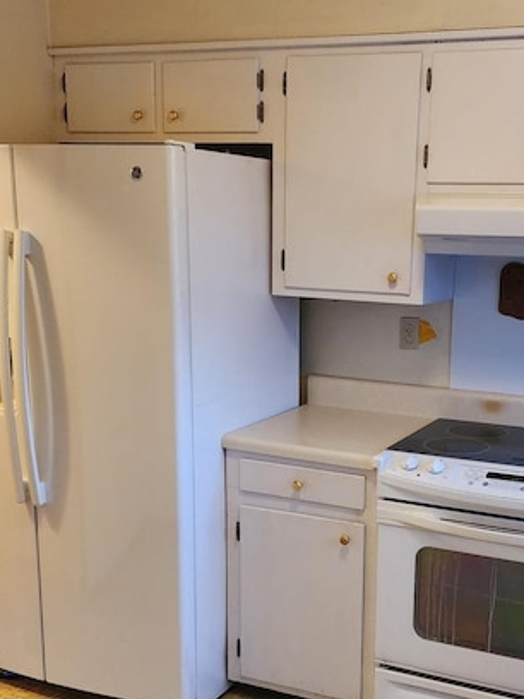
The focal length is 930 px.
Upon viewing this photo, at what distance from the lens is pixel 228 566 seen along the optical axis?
2989 millimetres

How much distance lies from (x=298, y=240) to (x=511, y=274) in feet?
2.29

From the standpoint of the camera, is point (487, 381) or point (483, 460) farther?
point (487, 381)

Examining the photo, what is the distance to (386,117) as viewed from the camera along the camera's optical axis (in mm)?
2897

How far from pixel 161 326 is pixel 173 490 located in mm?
482

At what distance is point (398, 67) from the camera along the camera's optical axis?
287 cm

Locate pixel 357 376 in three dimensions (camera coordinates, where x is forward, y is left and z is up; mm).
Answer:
(3366, -346, -99)

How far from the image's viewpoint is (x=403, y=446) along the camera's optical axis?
2763 millimetres

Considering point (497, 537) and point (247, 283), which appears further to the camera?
point (247, 283)

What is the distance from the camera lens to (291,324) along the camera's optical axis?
333cm

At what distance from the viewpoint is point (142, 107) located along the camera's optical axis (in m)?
3.38

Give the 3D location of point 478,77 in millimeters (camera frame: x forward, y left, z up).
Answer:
(2756, -632, 782)

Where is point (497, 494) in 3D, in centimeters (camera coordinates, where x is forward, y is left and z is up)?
(247, -64, -39)

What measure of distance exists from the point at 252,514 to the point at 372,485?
1.44ft

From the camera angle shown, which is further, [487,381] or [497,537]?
[487,381]

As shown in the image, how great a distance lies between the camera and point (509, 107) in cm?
271

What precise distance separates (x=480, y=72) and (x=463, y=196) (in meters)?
0.35

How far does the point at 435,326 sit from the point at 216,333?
0.80m

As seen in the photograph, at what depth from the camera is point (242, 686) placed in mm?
3110

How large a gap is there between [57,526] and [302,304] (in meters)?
1.18

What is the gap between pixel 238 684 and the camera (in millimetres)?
3125
